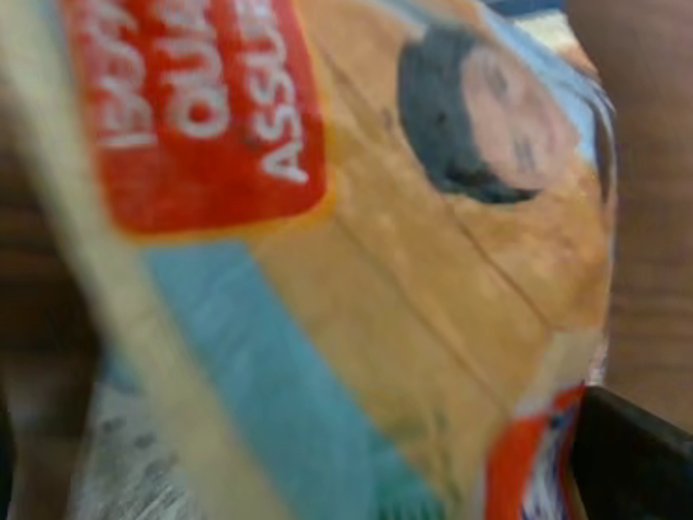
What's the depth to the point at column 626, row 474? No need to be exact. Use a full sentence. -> The point at column 626, row 474 lies at roughly 9 centimetres from the camera.
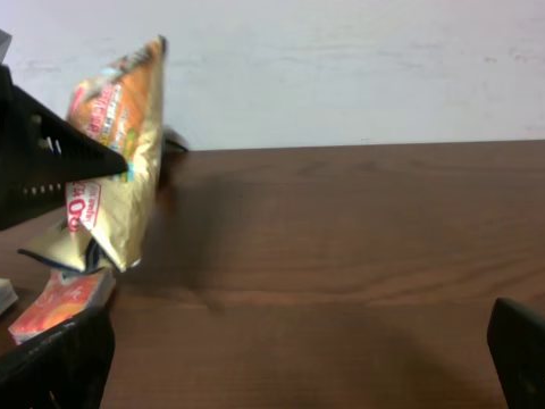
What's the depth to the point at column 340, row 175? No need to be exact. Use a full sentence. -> The point at column 340, row 175 lies at roughly 51 centimetres from the camera.
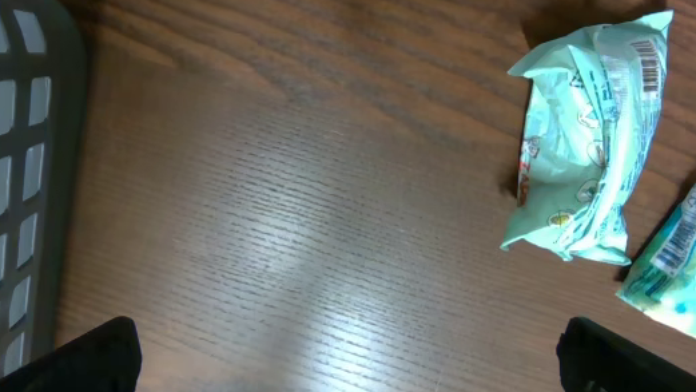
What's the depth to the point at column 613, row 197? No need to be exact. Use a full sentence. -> The point at column 613, row 197 lies at roughly 19 centimetres from the camera.
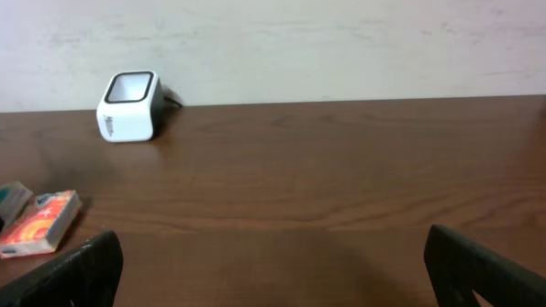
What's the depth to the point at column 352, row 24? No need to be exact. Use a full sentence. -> The point at column 352, row 24 lies at roughly 53 centimetres from the camera.
